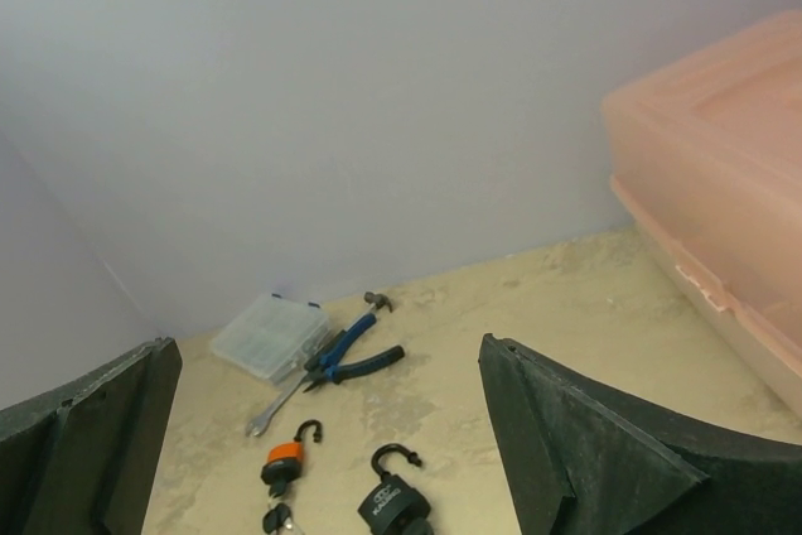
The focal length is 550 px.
How close are the fingertips to the black padlock, distance-wise in centimetres? A rough figure will do. Leave out the unit.
41
